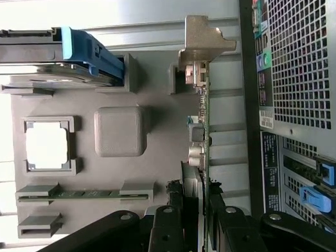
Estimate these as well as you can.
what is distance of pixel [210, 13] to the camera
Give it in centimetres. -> 27.8 centimeters from the camera.
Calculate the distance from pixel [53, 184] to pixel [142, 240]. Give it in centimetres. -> Straight line: 22.7 centimeters.
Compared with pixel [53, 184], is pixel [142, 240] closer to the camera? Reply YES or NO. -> YES
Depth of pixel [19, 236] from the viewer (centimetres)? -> About 27.7 centimeters from the camera.
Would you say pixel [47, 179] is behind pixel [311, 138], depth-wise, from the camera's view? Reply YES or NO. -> YES
